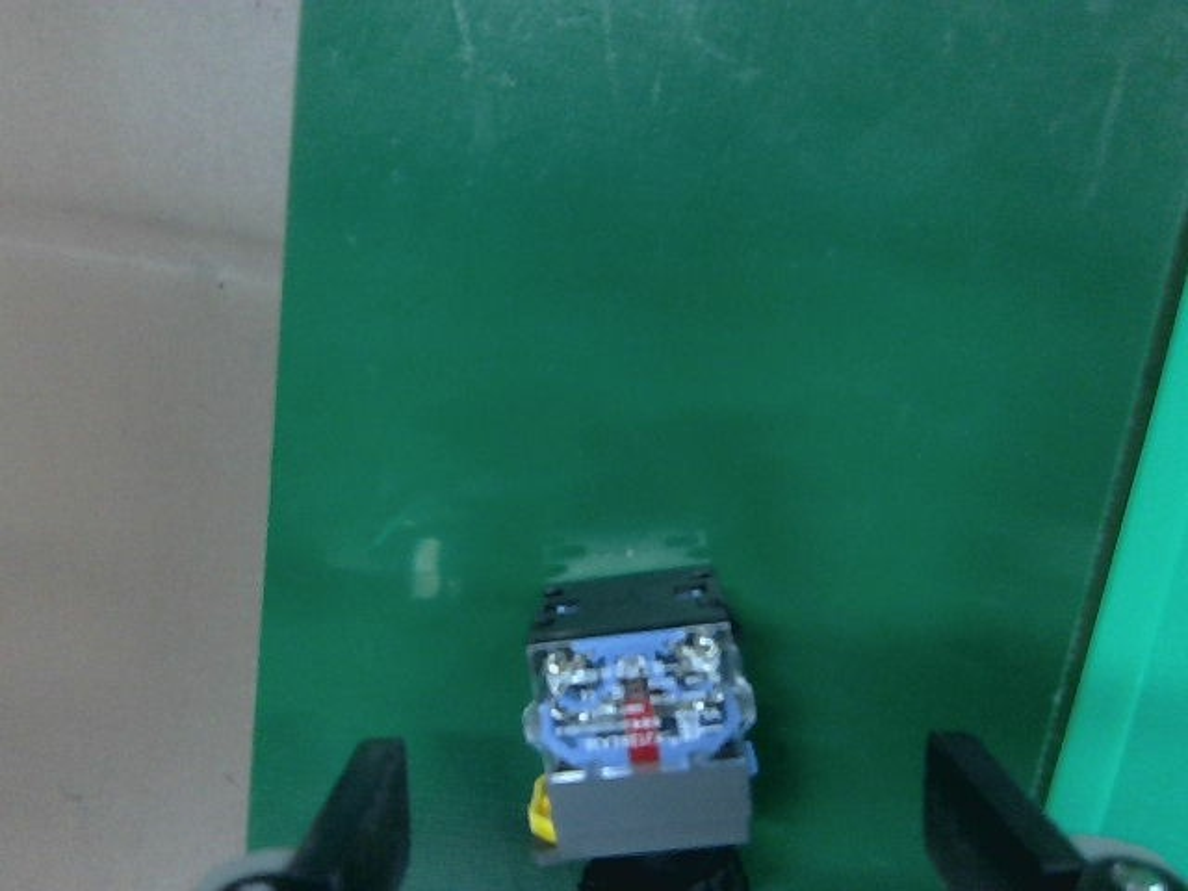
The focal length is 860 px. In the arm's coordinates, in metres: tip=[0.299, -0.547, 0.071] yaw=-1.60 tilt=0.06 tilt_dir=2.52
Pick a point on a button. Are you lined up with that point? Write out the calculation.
Button: at (635, 706)
Going straight down, the gripper lands at: (663, 762)
Error right in the image: about -0.005 m
Error up in the image: about 0.018 m
Image right, in the arm's axes = (cos(yaw), sin(yaw)) = (cos(-1.60), sin(-1.60)) = (-0.029, -1.000)
Image up, in the arm's axes = (-sin(yaw), cos(yaw)) = (1.000, -0.029)
Move = error right * image right + error up * image up = -0.005 * (-0.029, -1.000) + 0.018 * (1.000, -0.029) = (0.018, 0.004) m
Target = tip + move = (0.299, -0.547) + (0.018, 0.004) = (0.317, -0.543) m
Length of the move = sqrt(0.018^2 + 0.004^2) = 0.018 m
Lined up (within 0.02 m)? 0.018 < 0.02, so yes
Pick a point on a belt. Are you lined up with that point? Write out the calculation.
Belt: at (743, 279)
Going straight down, the gripper lands at: (663, 762)
Error right in the image: about 0.014 m
Error up in the image: about 0.088 m
Image right, in the arm's axes = (cos(yaw), sin(yaw)) = (cos(-1.60), sin(-1.60)) = (-0.029, -1.000)
Image up, in the arm's axes = (-sin(yaw), cos(yaw)) = (1.000, -0.029)
Move = error right * image right + error up * image up = 0.014 * (-0.029, -1.000) + 0.088 * (1.000, -0.029) = (0.088, -0.017) m
Target = tip + move = (0.299, -0.547) + (0.088, -0.017) = (0.387, -0.564) m
Length of the move = sqrt(0.088^2 + (-0.017)^2) = 0.090 m
Lined up (within 0.02 m)? 0.090 >= 0.02, so no
